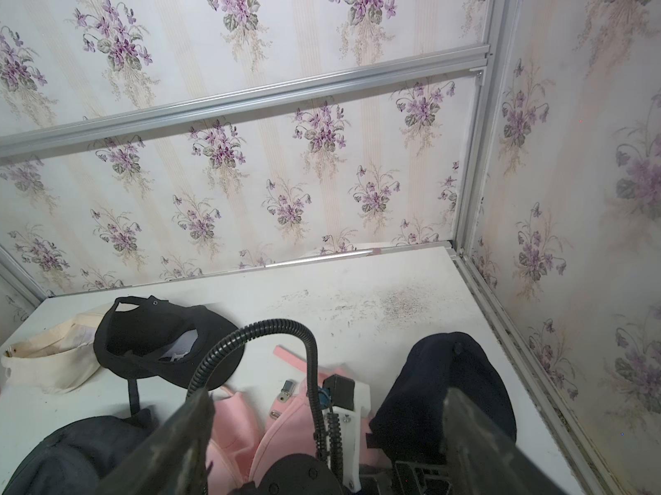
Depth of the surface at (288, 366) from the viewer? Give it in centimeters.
51.9 cm
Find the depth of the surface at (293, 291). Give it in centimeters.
66.6 cm
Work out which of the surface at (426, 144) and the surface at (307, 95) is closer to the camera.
the surface at (307, 95)
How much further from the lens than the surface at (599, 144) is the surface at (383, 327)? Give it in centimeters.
19.5 cm
